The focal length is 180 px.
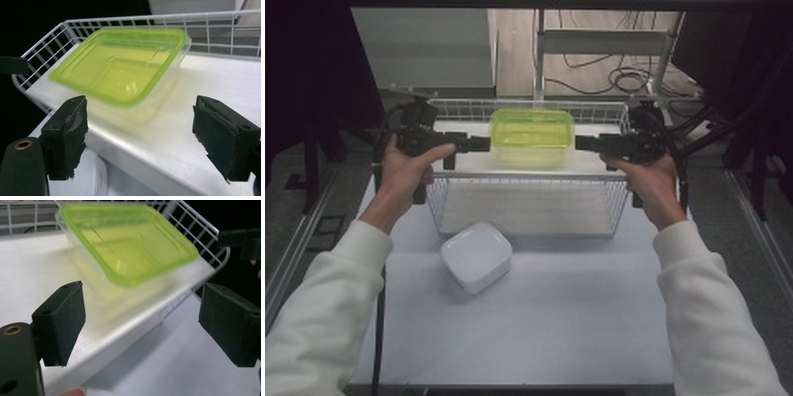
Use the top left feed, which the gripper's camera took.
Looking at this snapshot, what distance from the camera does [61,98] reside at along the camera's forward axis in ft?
0.904

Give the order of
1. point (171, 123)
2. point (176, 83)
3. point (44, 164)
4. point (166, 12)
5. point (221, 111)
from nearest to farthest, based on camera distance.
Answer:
point (44, 164) → point (221, 111) → point (171, 123) → point (176, 83) → point (166, 12)

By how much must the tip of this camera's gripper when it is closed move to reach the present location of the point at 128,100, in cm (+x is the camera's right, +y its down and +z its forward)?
(-0.7, -0.4, 4.0)

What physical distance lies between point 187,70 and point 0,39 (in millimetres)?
1123

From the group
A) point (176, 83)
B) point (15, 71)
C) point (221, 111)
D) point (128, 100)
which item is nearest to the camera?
point (221, 111)

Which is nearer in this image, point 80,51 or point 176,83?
point 176,83

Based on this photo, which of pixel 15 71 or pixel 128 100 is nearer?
pixel 128 100

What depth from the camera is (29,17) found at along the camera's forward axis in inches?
40.67

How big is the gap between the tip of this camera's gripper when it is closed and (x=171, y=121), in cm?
7.9

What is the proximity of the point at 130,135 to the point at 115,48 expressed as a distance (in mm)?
134

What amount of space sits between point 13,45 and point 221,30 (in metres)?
1.562

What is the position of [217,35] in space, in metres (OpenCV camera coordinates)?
(0.738, -0.526, 1.507)

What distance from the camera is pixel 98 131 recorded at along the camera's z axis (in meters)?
0.204

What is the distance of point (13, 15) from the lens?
968mm

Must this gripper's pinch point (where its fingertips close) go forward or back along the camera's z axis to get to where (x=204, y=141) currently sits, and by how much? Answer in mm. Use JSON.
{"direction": "back", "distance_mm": 21}

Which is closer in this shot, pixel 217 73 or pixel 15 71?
pixel 217 73

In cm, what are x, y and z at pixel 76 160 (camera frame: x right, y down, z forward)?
(-2.5, 2.8, 8.0)

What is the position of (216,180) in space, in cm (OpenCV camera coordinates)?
(6.5, 6.2, 13.4)

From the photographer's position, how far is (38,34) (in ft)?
3.619

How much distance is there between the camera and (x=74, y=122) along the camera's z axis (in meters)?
0.081

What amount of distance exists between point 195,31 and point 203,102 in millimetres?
1843

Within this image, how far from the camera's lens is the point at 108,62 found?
0.808 ft

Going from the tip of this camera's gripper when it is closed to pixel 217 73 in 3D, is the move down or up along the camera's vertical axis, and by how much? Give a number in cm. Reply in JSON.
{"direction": "up", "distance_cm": 3.4}

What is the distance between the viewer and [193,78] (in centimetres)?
20.7

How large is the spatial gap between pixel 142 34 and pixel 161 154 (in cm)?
14.6

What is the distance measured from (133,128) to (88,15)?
4.411ft

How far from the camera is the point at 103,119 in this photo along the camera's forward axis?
0.213m
